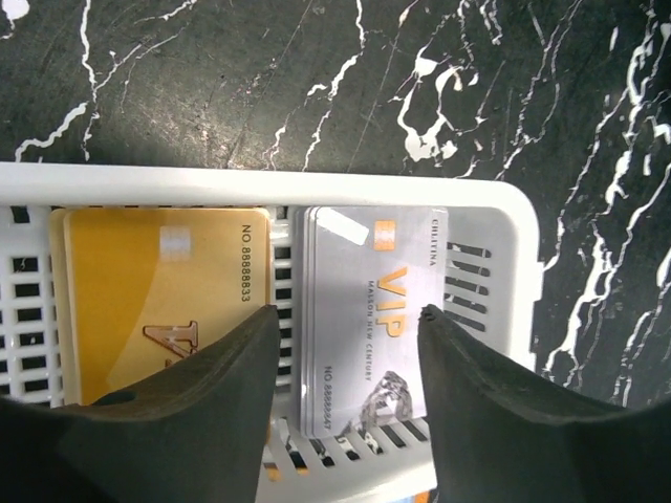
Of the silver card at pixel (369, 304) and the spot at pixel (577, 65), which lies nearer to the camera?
the silver card at pixel (369, 304)
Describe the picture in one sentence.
Two dark gripper fingers reach over a white plastic basket holding a gold card and a silver VIP card on a black marbled surface.
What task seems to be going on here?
Picking or placing cards in a basket
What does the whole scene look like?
A white plastic basket with slotted sides sits on a black surface with white marble-like veins. Inside it are a gold card on the left and a silver card with orange VIP lettering on the right. Two dark gripper fingers come in from the bottom of the view, near the silver card.
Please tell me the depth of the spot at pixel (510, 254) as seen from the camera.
16.3 cm
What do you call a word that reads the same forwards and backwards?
It is called a palindrome.
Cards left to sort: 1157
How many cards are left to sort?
There are 1157 cards left to sort.
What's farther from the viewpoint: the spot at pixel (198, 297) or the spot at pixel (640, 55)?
the spot at pixel (640, 55)
